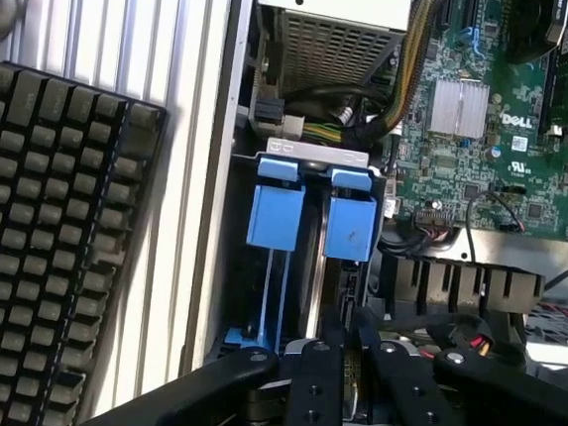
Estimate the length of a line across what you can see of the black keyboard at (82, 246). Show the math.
Actual size ≈ 23.4 cm
Opposite edges: (82, 85), (82, 392)
Apparent size = 392 - 85 = 307 px
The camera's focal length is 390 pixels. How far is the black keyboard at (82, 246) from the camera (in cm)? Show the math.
Distance = focal length × actual size / apparent size = 390 × 23.4 / 307 = 29.7 cm
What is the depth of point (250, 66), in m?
0.18
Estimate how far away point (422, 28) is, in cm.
22.9
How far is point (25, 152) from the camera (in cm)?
27.9
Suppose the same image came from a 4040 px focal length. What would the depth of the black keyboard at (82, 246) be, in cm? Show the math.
Distance = focal length × actual size / apparent size = 4040 × 23.4 / 307 = 307.9 cm
